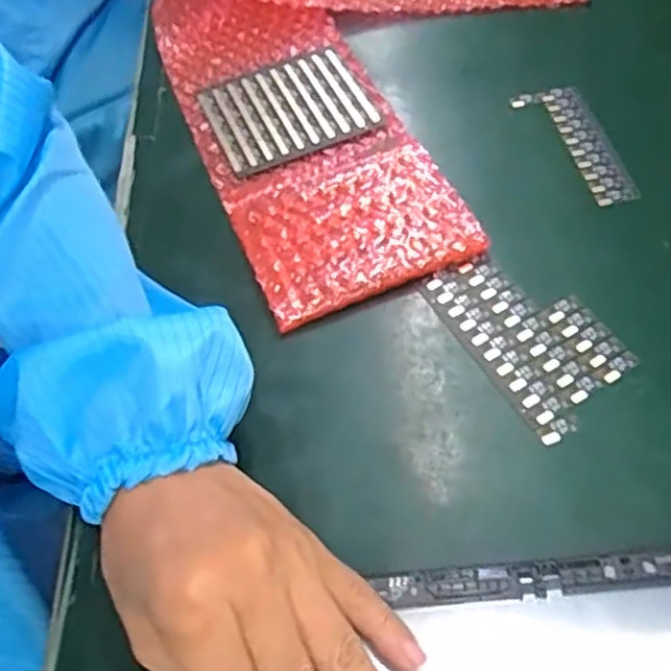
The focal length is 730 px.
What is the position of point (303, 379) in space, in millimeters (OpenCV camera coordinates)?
(-15, 21, 358)

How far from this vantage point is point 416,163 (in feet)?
1.350

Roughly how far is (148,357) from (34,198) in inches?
4.25

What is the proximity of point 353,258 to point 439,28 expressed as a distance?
0.703ft

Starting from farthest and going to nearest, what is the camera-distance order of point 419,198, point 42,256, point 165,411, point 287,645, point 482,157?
point 482,157 > point 419,198 > point 42,256 > point 165,411 > point 287,645

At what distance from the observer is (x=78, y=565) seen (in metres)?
0.317

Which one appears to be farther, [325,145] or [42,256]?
[325,145]

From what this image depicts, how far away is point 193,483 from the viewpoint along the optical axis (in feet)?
0.924

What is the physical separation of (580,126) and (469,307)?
14.9 cm

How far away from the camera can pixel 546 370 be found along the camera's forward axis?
343 millimetres

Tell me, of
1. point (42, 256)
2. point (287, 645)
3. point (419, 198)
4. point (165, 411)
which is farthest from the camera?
point (419, 198)

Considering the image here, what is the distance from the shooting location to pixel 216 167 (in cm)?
43.6

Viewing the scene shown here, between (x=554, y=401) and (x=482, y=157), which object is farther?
(x=482, y=157)

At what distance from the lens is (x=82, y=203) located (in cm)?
35.5

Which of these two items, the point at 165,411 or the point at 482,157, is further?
the point at 482,157

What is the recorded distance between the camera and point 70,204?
0.348m

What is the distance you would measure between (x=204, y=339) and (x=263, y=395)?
0.062 m

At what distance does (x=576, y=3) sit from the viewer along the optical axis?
19.39 inches

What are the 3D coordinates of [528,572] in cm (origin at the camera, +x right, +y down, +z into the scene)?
(7.5, 9.2, 28.3)

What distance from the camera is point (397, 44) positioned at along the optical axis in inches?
19.27

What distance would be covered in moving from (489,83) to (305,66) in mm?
121

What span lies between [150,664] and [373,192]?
256 mm

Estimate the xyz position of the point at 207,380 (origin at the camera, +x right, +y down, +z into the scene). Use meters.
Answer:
(-0.052, 0.018, 0.302)
